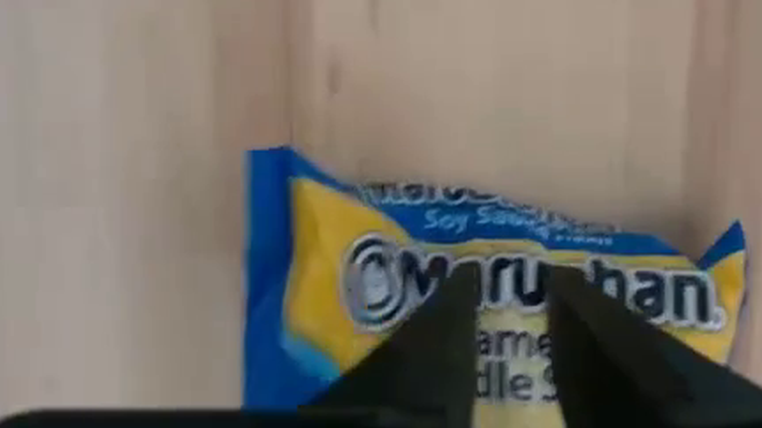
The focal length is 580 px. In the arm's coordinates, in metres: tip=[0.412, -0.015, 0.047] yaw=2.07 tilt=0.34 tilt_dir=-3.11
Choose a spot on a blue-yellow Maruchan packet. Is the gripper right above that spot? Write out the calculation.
Blue-yellow Maruchan packet: at (354, 246)
Where the gripper would land: (496, 264)
Error right in the image ≈ -0.032 m
Error up in the image ≈ 0.004 m
Image right, in the arm's axes = (cos(yaw), sin(yaw)) = (cos(2.07), sin(2.07)) = (-0.479, 0.878)
Image up, in the arm's axes = (-sin(yaw), cos(yaw)) = (-0.878, -0.479)
Move = error right * image right + error up * image up = -0.032 * (-0.479, 0.878) + 0.004 * (-0.878, -0.479) = (0.012, -0.030) m
Target = tip + move = (0.412, -0.015) + (0.012, -0.030) = (0.424, -0.045) m
Distance to move = sqrt(0.012^2 + (-0.030)^2) = 0.032 m
Lined up (within 0.02 m)? 0.032 >= 0.02, so no
